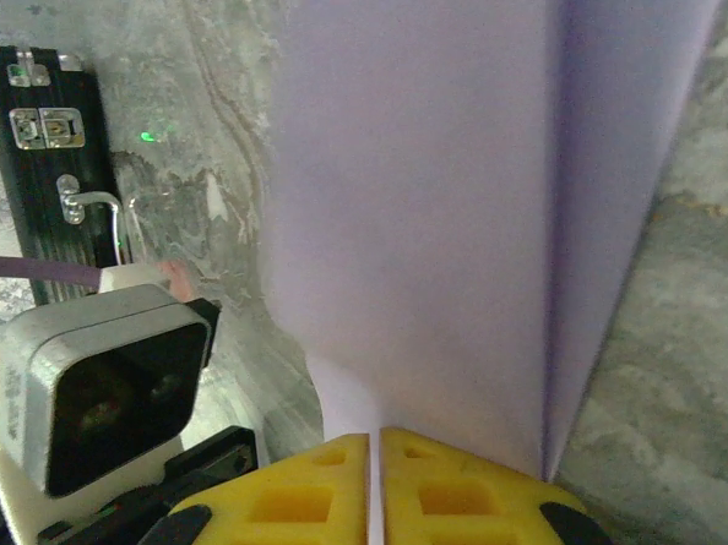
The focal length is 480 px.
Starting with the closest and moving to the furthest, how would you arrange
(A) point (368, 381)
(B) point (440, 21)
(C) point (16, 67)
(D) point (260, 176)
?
1. (B) point (440, 21)
2. (A) point (368, 381)
3. (D) point (260, 176)
4. (C) point (16, 67)

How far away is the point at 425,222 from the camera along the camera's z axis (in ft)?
0.263

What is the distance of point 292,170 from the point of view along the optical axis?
0.119m

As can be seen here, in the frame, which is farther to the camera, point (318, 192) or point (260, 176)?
point (260, 176)

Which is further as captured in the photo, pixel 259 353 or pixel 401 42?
pixel 259 353

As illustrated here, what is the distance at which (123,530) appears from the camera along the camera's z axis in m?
0.132

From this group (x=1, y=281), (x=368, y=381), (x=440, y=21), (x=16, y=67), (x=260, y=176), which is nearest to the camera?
(x=440, y=21)

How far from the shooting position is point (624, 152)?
0.171 ft

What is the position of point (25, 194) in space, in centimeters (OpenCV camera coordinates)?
(-24.2, -5.6, 34.2)

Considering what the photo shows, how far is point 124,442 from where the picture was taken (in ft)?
0.407

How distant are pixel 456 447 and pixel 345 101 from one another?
0.069m

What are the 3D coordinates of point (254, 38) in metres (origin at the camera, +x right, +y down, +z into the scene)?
(-0.028, -0.061, 0.124)

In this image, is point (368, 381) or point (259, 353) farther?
point (259, 353)

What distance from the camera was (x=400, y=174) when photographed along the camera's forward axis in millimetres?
84

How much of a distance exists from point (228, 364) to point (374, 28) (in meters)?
0.161

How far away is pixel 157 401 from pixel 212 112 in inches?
3.70

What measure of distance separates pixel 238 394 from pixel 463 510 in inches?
5.89

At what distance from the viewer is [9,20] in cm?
57.4

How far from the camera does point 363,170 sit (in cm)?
9.3

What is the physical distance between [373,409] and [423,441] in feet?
0.070

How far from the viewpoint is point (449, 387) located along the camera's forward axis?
8.2cm

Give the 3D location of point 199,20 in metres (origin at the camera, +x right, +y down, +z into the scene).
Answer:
(-0.053, -0.081, 0.154)

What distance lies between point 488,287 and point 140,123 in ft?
0.817
